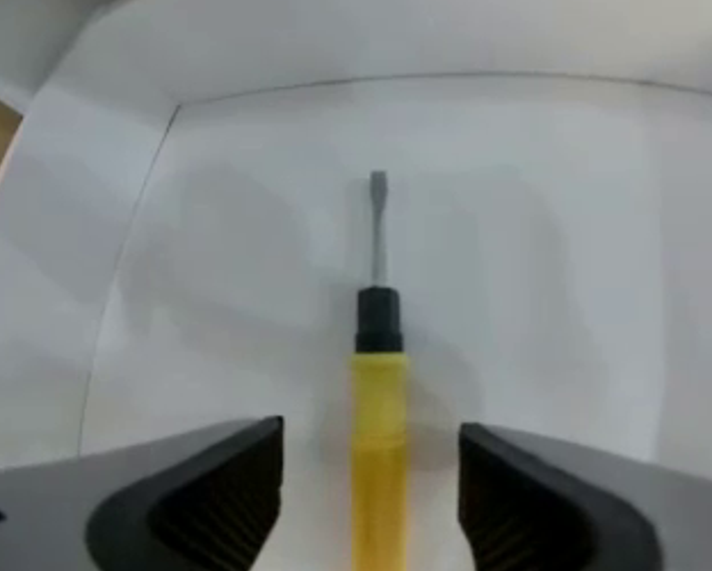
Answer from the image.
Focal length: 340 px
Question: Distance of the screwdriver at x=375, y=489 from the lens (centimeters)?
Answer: 9.7 cm.

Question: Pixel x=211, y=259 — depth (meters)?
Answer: 0.154 m.

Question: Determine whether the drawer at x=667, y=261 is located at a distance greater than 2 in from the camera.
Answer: Yes.

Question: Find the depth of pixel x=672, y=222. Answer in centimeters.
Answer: 9.5 cm.

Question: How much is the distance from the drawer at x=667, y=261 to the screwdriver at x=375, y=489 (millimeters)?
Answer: 125 mm.

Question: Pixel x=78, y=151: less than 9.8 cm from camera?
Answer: No.

